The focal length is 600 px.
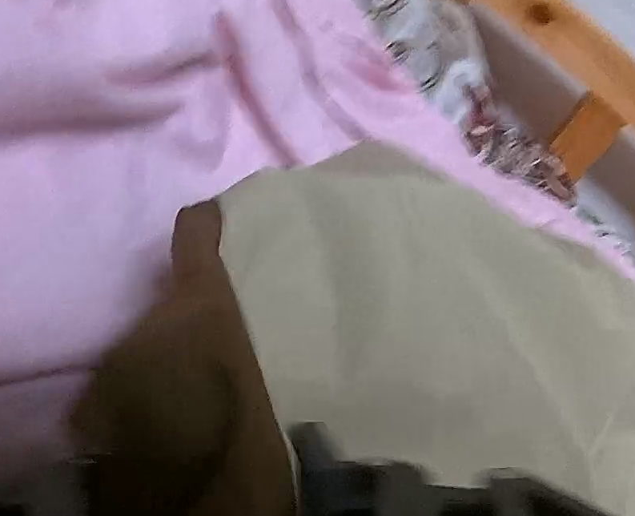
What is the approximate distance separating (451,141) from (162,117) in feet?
0.874

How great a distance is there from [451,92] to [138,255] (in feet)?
1.105

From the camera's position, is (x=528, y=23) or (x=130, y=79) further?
(x=528, y=23)

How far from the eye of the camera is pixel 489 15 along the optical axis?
49.4 centimetres

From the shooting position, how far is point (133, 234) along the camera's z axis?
0.656 ft

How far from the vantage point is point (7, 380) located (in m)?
0.132

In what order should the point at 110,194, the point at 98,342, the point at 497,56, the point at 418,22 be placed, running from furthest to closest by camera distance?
the point at 497,56 > the point at 418,22 > the point at 110,194 > the point at 98,342

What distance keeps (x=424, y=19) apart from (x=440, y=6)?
4.0 centimetres

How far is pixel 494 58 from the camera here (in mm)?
517

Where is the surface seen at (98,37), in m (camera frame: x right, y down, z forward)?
(-0.072, -0.076, 0.185)

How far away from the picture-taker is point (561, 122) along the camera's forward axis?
1.720 ft

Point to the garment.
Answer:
[428, 316]

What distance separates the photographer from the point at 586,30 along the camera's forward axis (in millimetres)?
471

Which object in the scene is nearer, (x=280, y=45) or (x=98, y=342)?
(x=98, y=342)

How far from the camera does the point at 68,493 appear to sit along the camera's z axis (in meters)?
0.082

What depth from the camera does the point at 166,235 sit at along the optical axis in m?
0.213

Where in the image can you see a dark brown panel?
[188,381]

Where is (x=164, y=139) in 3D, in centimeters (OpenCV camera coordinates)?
(-6.0, -4.8, 23.4)

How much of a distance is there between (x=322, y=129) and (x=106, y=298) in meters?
0.179
